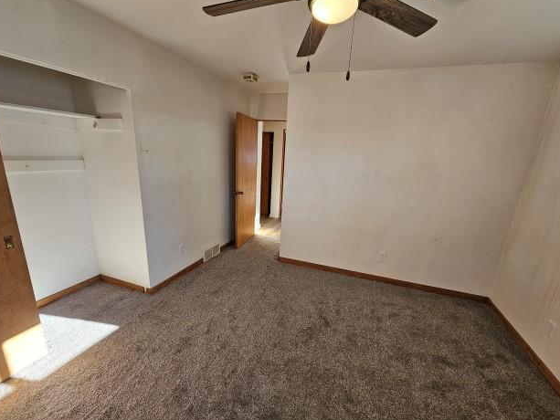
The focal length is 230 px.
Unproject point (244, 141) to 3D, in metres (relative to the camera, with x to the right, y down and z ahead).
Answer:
(-0.55, -1.06, 3.57)

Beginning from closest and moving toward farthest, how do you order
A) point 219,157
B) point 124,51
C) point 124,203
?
point 124,51 < point 124,203 < point 219,157

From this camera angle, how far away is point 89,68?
1744 mm

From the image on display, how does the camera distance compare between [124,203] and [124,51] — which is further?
[124,203]

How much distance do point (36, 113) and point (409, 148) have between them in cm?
363

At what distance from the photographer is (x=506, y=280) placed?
2309 millimetres

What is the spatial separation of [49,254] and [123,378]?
155 centimetres

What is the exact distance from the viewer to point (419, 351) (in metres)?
1.86

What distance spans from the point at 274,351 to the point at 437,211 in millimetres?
2263

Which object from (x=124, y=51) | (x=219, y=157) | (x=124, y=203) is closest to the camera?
(x=124, y=51)

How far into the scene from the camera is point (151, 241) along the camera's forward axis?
2.40 meters

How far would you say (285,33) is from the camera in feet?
6.09

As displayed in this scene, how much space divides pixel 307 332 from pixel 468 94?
110 inches

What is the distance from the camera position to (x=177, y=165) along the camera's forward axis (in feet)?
8.59

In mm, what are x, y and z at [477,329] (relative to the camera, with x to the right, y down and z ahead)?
(1860, 1126, 2139)

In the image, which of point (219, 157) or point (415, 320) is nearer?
point (415, 320)

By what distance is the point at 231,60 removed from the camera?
8.19ft

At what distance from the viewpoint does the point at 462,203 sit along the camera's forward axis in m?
2.48

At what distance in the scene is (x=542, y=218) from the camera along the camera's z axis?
2.00 metres

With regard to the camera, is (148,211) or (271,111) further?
(271,111)

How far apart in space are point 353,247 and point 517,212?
1674 millimetres

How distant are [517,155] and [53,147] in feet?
14.7

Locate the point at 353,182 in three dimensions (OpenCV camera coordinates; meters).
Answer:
(0.90, -0.34, 2.84)
